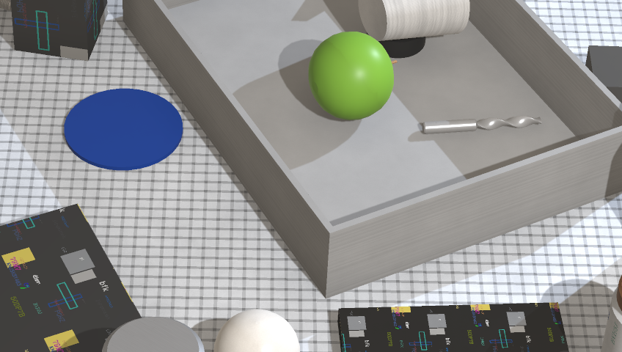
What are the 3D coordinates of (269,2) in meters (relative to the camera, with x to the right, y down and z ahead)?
(-0.039, -0.165, 1.925)

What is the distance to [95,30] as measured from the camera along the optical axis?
6.122ft

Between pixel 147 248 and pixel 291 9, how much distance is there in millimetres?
342

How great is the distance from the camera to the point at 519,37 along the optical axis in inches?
72.41

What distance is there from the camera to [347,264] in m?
1.633

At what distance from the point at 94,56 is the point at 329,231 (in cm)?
37.2

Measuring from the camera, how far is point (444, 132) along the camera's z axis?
1794mm

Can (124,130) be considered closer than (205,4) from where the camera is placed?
Yes

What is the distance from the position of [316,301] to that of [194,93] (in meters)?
0.247

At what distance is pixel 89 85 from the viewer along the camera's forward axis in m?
1.831

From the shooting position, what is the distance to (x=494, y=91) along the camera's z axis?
1.843 meters

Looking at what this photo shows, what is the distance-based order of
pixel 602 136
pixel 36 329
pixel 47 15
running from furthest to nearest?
1. pixel 47 15
2. pixel 602 136
3. pixel 36 329

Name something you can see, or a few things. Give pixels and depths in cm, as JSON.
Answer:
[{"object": "coaster", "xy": [123, 129], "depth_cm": 178.3}]

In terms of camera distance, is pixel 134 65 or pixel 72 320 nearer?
pixel 72 320

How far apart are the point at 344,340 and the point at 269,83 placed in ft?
1.086

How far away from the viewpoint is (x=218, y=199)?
1.729 m

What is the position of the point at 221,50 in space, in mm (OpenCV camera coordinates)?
(-83, -116, 1870)

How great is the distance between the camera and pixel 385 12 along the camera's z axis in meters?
1.804
